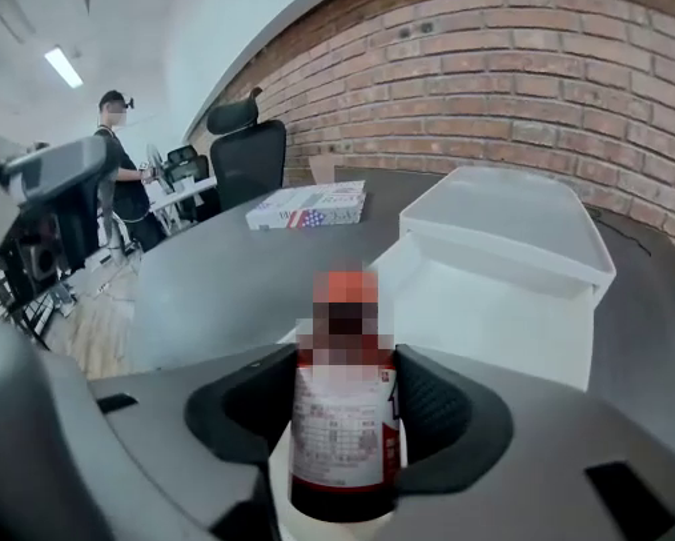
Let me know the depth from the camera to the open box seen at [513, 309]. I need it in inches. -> 5.6 in
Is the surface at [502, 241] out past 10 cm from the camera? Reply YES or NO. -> YES
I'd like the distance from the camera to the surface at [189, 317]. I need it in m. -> 0.260 m
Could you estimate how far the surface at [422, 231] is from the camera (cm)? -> 18.2 cm
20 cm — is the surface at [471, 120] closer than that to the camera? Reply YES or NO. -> NO
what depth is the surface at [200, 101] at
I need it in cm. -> 128.9 cm
